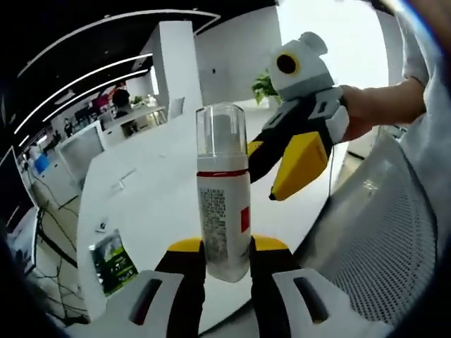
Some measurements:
Look at the plant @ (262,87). Is the white bottle closer to the camera than that, or farther? -> closer
To get the red label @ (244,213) over to the plant, would it have to move closer to the camera or farther from the camera? -> farther
In this photo, which way must the white bottle travel vertically to reach the plant: up or down? -> up
With the plant as the reference, is the red label down or up on screen? -> down
Does the white bottle measure narrower than 5.5 centimetres? Yes or no? -> yes
